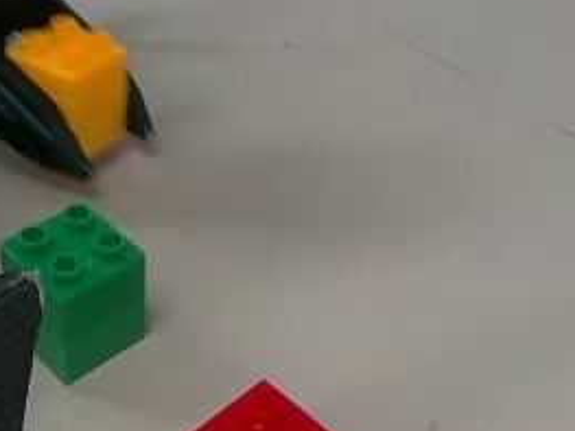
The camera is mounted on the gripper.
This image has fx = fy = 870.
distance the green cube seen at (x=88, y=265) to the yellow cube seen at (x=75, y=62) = 0.082 m
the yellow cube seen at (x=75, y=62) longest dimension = 0.045 m
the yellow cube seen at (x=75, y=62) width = 0.029 m
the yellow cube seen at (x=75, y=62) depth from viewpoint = 0.291 m
